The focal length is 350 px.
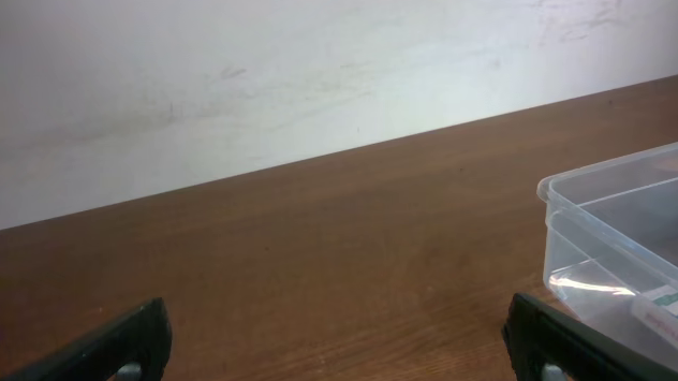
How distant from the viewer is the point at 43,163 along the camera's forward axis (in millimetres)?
558

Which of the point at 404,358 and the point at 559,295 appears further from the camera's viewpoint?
the point at 559,295

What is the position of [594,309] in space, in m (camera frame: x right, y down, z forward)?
(0.204, 0.095, 0.273)

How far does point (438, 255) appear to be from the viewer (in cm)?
36.0

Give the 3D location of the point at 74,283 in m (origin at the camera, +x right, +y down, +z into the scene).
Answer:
(-0.325, 0.115, 0.426)

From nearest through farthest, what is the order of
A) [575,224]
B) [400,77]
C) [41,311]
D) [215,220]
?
1. [575,224]
2. [41,311]
3. [215,220]
4. [400,77]

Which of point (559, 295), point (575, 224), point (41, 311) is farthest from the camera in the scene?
point (41, 311)

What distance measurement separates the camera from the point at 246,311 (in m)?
0.34

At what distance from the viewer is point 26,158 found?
55.0 cm

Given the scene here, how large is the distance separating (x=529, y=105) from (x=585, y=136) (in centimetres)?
16.5

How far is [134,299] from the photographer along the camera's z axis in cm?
38.1

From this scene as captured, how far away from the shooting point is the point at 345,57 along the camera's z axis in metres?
0.57

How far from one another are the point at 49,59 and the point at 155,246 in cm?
31.2

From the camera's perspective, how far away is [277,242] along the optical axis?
42.9cm

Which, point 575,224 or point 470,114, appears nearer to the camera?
point 575,224

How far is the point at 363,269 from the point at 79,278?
1.169 ft

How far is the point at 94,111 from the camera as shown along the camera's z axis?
0.54 m

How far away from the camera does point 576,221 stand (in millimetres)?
244

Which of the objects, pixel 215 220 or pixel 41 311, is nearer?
pixel 41 311

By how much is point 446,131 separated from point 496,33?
18.3cm

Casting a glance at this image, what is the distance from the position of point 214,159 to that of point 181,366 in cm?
37.9

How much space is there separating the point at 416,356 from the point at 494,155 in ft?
1.18

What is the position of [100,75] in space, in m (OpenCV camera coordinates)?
(-0.356, -0.171, 0.517)
